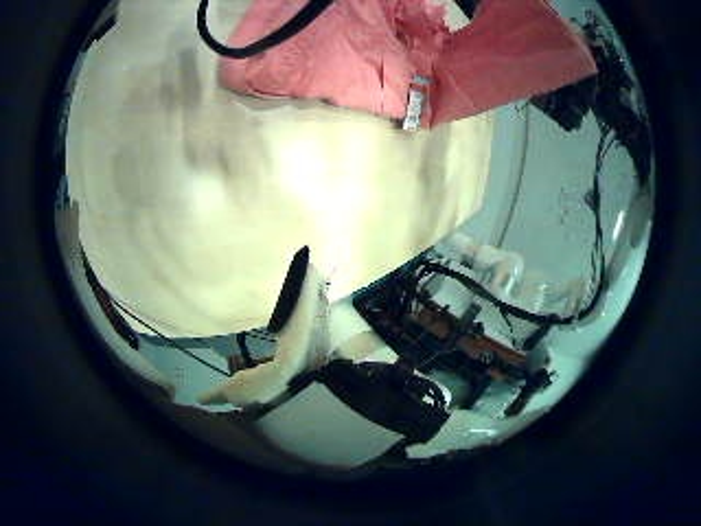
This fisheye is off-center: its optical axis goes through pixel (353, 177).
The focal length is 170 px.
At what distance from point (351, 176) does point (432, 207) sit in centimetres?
25.8

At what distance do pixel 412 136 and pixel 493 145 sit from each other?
1.082 meters

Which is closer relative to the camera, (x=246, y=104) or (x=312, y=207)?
(x=246, y=104)

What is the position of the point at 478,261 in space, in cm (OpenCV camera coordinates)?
(38.2, 25.7, 39.0)

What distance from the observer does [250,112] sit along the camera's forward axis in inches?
5.38

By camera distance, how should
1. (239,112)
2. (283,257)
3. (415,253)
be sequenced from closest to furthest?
1. (239,112)
2. (283,257)
3. (415,253)

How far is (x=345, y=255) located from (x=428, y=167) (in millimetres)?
233

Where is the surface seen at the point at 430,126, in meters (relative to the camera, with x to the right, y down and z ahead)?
(0.128, -0.086, 0.254)

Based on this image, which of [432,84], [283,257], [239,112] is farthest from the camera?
[432,84]

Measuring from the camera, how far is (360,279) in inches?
11.28

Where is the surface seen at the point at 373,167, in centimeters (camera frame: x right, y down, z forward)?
(3.0, -1.4, 23.9)

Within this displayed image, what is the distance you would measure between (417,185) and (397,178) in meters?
0.065

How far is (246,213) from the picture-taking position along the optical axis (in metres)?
0.155

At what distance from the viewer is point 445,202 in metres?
0.416

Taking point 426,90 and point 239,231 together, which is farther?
point 426,90

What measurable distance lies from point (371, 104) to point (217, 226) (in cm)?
22.1

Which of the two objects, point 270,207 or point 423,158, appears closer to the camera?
point 270,207

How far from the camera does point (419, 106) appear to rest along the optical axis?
230 millimetres

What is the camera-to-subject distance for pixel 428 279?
1.062 meters

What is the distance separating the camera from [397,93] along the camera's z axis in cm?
20.5

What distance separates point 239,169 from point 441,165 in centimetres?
37.9

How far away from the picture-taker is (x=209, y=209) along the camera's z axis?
131 mm

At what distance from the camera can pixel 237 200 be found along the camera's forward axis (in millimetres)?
147
